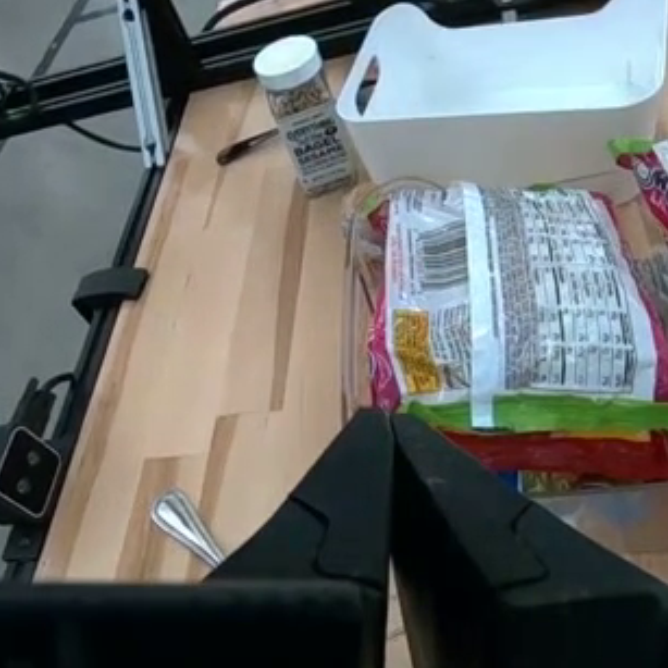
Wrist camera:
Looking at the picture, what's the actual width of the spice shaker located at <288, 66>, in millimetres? 40
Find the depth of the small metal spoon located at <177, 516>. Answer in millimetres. 398
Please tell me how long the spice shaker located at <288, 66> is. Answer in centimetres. 11.1
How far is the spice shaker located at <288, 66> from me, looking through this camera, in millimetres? 455
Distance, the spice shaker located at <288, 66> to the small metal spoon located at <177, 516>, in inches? 11.3
